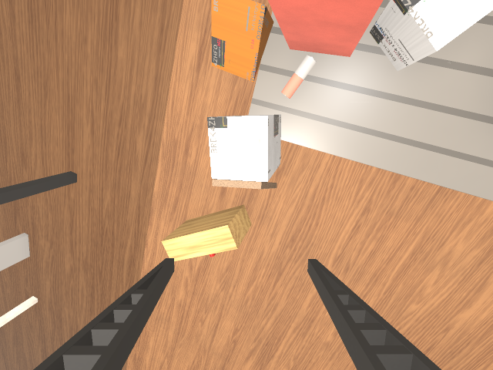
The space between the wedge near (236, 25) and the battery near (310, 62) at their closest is 4.1 cm.
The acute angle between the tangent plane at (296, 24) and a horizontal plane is 90°.
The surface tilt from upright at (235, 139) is 90°.
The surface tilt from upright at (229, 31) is 56°.
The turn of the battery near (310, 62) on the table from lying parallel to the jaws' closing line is 56°.
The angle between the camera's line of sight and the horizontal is 66°.
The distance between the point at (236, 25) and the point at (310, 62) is 9.4 cm.
